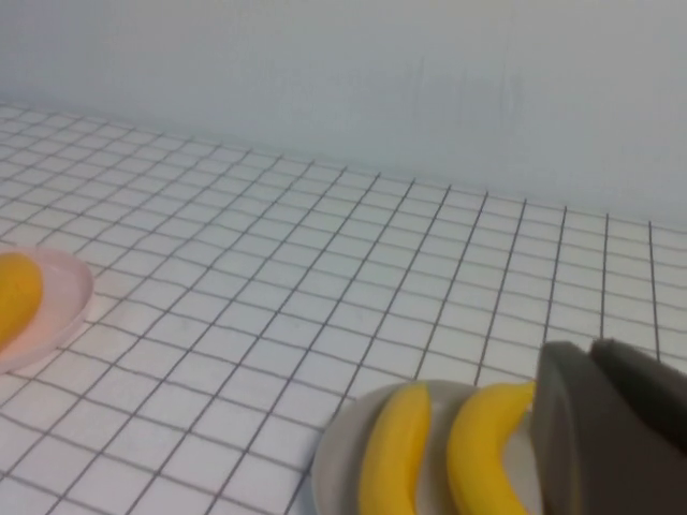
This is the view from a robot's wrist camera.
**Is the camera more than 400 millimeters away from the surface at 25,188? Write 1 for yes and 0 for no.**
1

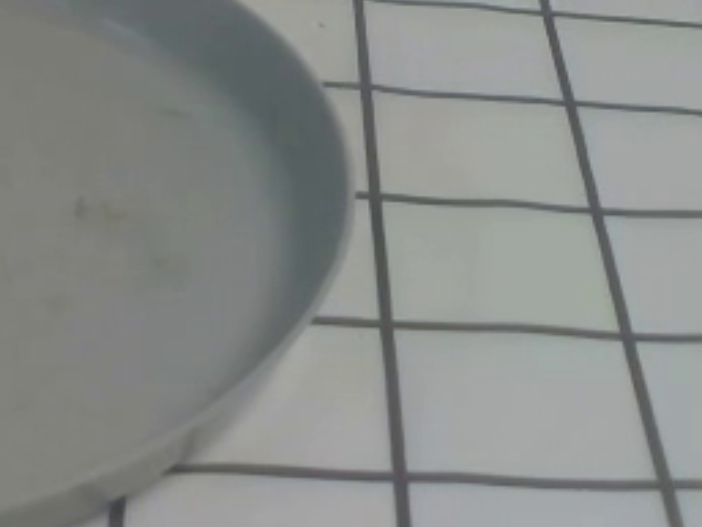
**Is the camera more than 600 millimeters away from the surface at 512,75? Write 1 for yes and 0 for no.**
0

